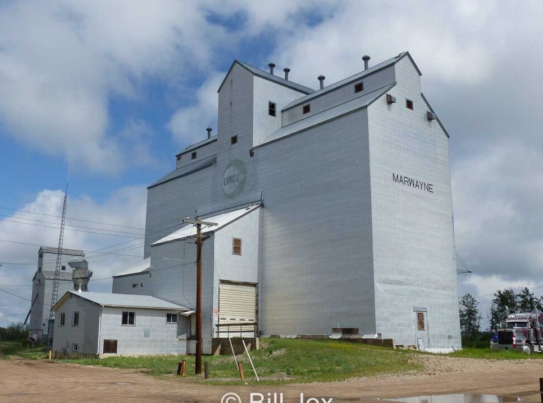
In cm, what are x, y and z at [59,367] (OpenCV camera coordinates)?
(-1176, 926, 3059)

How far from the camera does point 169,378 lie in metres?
24.0

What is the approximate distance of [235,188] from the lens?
48.4 metres

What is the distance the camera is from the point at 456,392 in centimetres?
1744

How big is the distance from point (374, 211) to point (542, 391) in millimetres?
25648

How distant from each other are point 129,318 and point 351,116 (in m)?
21.1

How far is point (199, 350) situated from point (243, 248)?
1720 centimetres

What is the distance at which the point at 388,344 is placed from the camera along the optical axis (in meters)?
34.5

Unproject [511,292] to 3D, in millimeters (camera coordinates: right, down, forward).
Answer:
(33225, 12674, 75773)

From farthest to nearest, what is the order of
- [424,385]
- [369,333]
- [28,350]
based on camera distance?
[28,350] → [369,333] → [424,385]

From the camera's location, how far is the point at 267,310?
4194 cm

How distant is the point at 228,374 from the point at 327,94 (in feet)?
89.9

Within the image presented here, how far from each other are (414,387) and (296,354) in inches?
472

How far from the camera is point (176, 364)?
30.4 m

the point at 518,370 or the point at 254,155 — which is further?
the point at 254,155

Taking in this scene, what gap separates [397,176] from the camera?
39.0 meters

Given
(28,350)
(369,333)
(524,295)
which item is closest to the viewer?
(369,333)

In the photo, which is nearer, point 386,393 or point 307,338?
point 386,393

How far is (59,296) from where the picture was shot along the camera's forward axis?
255 feet

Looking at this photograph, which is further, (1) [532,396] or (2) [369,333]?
(2) [369,333]

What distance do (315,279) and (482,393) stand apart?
22171mm

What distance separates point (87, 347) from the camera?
122ft

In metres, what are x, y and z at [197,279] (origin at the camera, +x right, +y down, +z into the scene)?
(-3.64, 3.86, 27.20)
